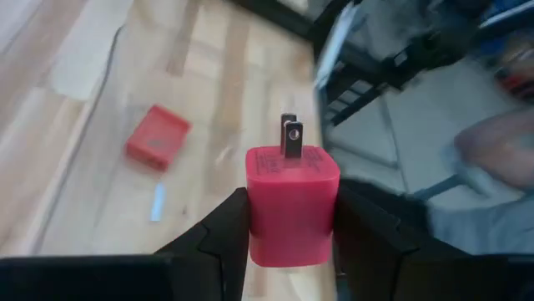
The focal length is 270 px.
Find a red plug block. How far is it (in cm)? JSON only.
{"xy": [292, 188], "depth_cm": 9.4}
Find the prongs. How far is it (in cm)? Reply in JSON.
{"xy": [289, 135], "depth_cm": 10.3}
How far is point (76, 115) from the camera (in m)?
0.274
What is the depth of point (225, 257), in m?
0.063
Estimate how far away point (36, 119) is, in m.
0.253
